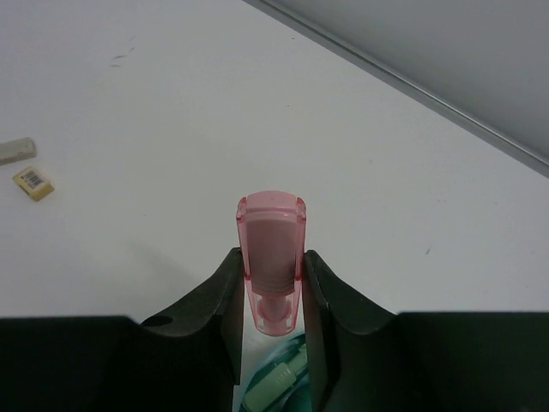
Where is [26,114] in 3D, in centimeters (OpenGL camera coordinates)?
(-30.1, 11.3, -39.4)

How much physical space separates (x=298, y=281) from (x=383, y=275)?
26.2 centimetres

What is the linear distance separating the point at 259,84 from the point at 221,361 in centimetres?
44.9

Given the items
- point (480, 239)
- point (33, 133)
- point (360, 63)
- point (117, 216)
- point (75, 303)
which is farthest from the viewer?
point (360, 63)

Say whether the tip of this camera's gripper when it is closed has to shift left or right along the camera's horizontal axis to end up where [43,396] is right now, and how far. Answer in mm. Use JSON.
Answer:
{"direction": "left", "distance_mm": 18}

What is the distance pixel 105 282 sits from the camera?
1.085ft

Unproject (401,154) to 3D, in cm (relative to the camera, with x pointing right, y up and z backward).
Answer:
(16.5, 7.6, -45.9)

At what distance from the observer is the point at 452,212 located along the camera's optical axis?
431mm

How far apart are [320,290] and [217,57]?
465 millimetres

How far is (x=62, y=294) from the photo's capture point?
0.320 meters

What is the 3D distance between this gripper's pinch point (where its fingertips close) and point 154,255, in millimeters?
240

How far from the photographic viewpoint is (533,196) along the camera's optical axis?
18.21 inches

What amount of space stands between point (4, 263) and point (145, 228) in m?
0.132

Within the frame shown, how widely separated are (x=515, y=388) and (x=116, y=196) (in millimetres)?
397

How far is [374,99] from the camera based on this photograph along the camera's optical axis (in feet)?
1.620

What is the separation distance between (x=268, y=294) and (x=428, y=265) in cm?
31.0

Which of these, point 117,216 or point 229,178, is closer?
point 117,216

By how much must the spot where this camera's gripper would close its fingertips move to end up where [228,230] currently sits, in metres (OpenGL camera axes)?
(-0.055, -0.001, -0.226)

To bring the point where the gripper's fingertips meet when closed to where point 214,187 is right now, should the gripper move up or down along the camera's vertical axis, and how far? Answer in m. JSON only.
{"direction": "up", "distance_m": 0.048}

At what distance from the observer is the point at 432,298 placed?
37.8cm

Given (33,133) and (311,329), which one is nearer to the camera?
(311,329)

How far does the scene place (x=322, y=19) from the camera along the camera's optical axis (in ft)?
1.848

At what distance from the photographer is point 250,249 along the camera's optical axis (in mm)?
131

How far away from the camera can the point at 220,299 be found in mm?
91

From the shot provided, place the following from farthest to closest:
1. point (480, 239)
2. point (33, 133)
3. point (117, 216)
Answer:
point (480, 239) → point (33, 133) → point (117, 216)

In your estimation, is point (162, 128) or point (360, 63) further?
point (360, 63)

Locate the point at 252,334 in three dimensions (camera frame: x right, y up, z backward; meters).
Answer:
(-0.028, -0.123, -0.333)
